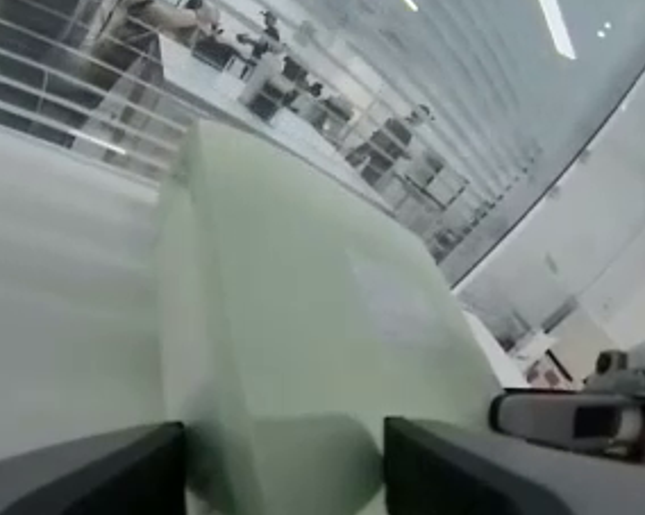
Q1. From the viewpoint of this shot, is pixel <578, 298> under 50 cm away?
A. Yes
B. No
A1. B

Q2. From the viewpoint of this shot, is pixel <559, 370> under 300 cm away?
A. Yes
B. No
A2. A

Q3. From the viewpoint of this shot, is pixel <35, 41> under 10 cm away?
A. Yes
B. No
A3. B

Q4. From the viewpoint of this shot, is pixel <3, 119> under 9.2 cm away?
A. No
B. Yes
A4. A

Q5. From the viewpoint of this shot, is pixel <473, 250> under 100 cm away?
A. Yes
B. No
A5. A

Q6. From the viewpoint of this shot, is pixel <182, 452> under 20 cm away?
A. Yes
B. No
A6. A

